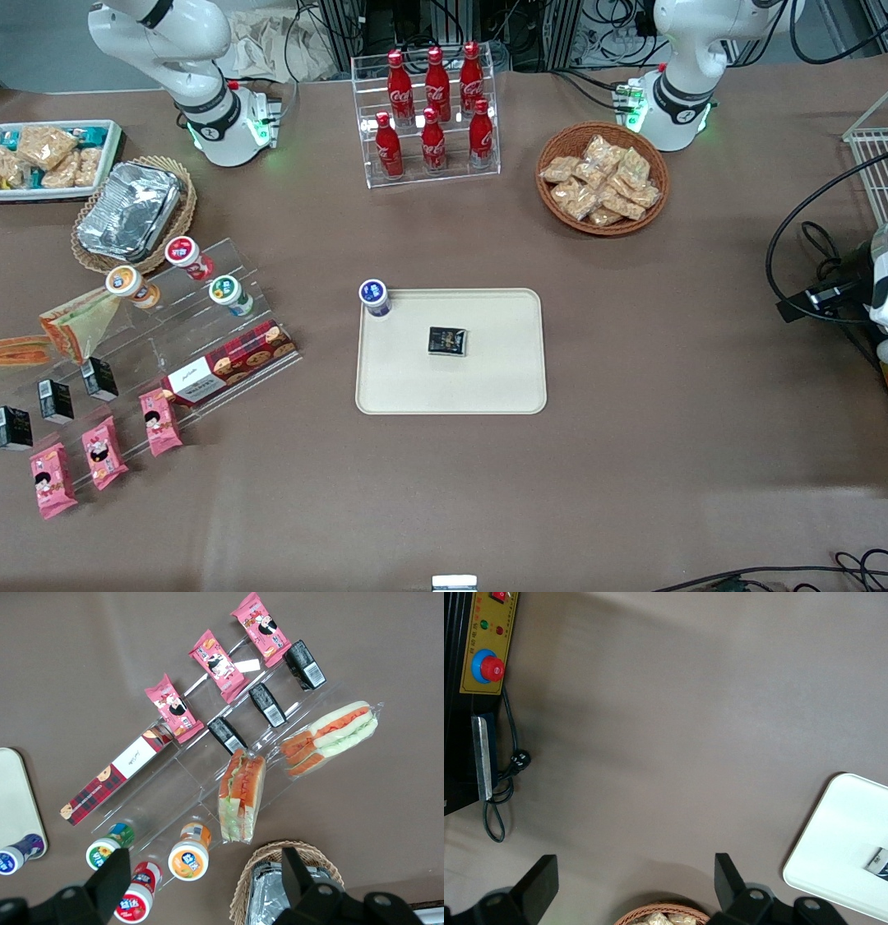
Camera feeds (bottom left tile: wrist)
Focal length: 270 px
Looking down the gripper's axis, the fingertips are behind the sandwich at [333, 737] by 178 millimeters.
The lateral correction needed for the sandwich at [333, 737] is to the right.
